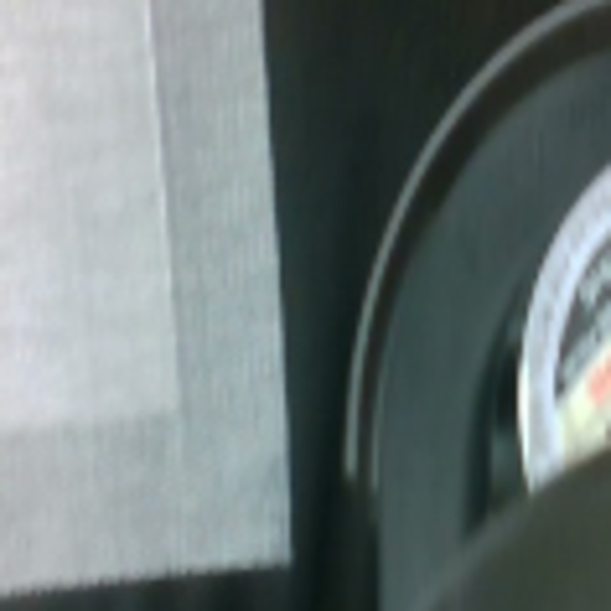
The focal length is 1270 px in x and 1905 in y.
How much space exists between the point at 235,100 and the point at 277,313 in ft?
0.18

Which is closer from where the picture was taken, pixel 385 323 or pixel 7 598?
pixel 385 323

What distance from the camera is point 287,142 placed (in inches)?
18.53

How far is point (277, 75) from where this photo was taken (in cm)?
47.0

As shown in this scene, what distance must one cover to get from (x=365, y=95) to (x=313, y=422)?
0.270 ft

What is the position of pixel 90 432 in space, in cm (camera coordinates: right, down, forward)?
(-8.1, 3.2, 49.0)

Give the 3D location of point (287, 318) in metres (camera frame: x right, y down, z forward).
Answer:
(-0.007, 0.003, 0.474)

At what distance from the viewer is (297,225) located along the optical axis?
47.1 cm

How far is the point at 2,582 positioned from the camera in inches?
19.63

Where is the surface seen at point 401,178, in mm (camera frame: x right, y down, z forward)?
(35, -31, 464)

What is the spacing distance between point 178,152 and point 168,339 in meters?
0.05

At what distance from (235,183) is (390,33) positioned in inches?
2.68

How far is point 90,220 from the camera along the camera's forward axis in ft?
1.60

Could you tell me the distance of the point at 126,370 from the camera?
0.49m

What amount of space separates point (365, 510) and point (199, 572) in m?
0.07

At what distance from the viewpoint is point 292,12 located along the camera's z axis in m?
0.47

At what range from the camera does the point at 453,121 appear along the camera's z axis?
1.496 feet

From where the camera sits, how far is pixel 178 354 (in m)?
0.48

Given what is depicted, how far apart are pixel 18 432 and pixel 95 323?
0.136 feet
